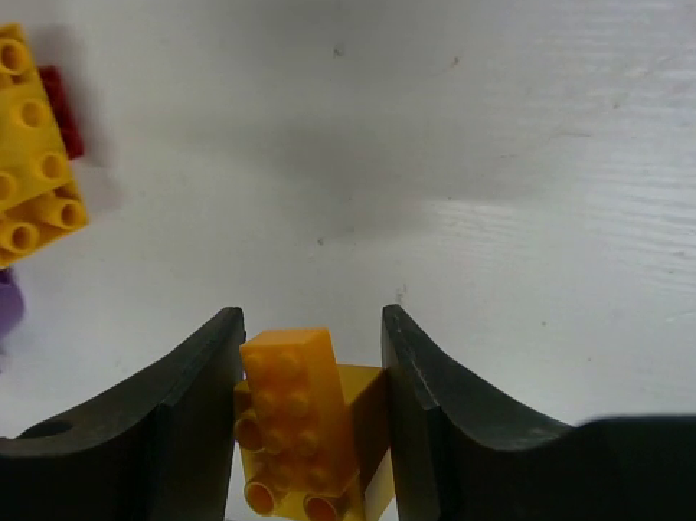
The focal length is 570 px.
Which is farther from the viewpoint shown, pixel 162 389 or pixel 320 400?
pixel 320 400

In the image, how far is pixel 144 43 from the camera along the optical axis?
0.17m

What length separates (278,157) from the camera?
0.18 metres

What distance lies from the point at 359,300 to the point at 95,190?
0.10m

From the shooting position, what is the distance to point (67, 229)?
0.18 meters

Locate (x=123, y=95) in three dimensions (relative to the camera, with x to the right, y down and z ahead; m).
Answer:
(-0.074, -0.054, 0.184)

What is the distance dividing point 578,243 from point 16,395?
10.90 inches

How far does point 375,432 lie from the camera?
0.13m

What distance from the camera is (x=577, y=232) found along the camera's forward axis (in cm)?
17.4

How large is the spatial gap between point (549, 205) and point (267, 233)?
0.09 meters

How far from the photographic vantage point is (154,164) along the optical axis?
7.69 inches

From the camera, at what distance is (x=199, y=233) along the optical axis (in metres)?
0.21

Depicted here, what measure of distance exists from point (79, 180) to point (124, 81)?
46 mm

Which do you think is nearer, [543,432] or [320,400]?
[543,432]

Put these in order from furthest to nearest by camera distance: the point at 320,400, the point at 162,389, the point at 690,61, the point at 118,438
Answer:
the point at 690,61 > the point at 320,400 > the point at 162,389 > the point at 118,438

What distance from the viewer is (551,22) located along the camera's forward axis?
0.478ft

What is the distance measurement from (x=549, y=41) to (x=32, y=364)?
263 mm

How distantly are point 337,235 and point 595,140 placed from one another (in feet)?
0.28

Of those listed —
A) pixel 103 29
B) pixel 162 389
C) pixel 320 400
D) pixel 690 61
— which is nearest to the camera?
pixel 162 389

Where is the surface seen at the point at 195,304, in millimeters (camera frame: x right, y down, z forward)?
(-61, 17, 225)

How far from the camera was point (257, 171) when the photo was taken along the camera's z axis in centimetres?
18.8

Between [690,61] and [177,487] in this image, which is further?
[690,61]

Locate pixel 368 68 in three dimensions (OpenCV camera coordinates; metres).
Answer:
(0.006, -0.055, 0.162)
